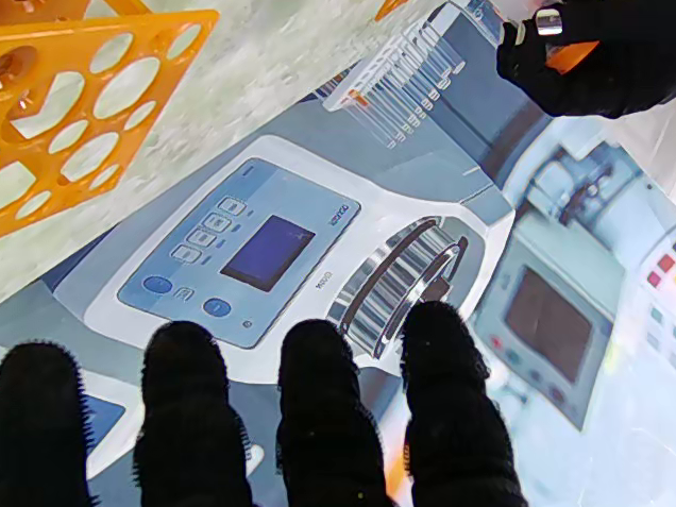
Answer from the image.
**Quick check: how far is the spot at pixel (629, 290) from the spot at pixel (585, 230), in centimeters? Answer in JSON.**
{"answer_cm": 15.8}

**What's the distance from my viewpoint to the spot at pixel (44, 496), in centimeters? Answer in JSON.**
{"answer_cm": 8.9}

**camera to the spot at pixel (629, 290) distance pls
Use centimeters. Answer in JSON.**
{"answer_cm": 121.4}

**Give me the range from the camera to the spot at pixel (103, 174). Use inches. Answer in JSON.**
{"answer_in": 9.9}

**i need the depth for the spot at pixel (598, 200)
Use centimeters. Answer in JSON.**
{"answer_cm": 128.2}

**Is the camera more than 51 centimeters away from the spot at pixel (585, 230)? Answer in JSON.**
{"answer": true}

